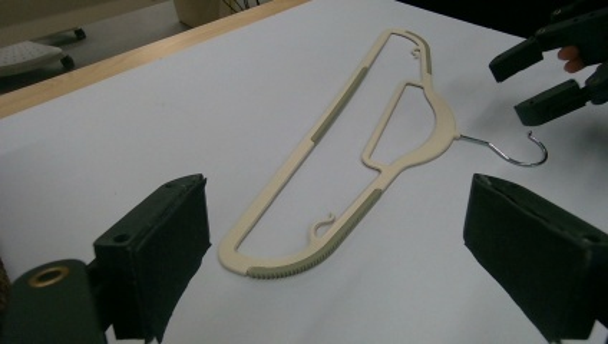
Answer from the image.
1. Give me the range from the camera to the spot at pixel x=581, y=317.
about 6.2 centimetres
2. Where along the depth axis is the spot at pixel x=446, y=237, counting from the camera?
about 22.5 centimetres
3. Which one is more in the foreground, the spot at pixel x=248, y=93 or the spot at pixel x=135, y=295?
the spot at pixel x=135, y=295
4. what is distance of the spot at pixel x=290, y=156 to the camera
about 27.9 centimetres
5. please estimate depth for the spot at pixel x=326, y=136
about 30.0 centimetres
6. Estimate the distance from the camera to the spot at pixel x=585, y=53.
about 25.0 centimetres
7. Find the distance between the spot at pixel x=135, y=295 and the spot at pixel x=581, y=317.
about 9.0 centimetres
